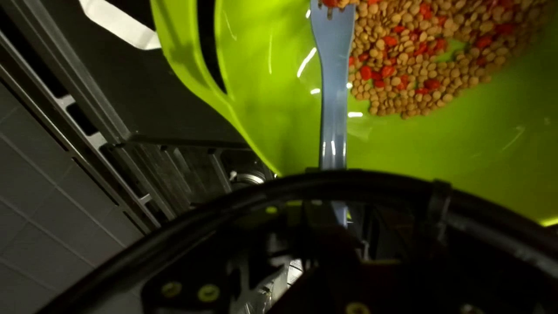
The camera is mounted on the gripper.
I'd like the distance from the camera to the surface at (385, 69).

0.214 m

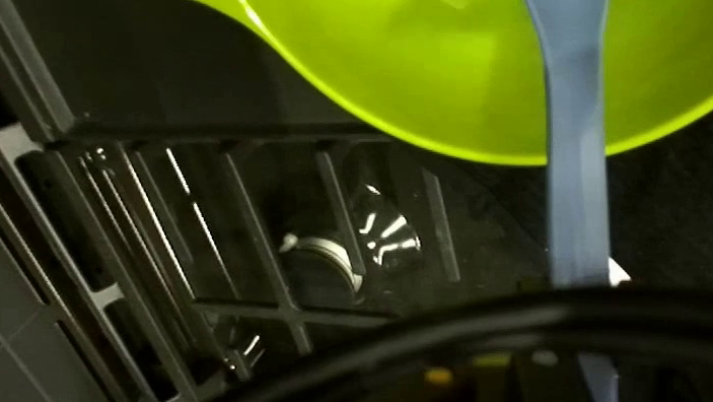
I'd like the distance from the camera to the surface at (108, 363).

0.591 m

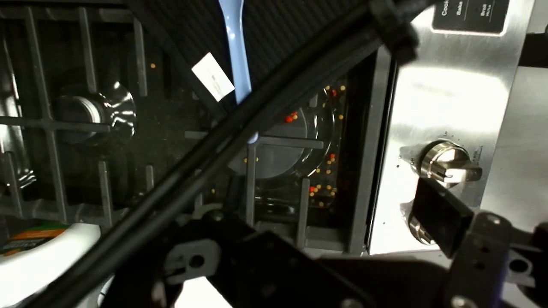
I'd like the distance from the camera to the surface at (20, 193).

0.398 m

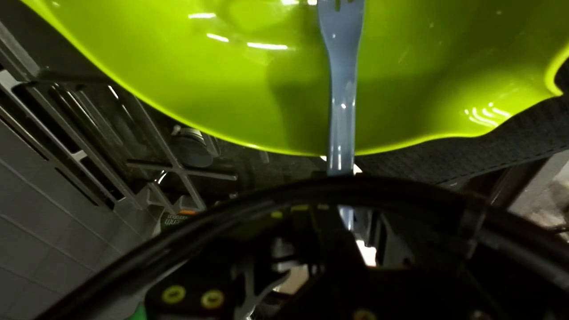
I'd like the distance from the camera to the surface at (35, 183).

0.439 m

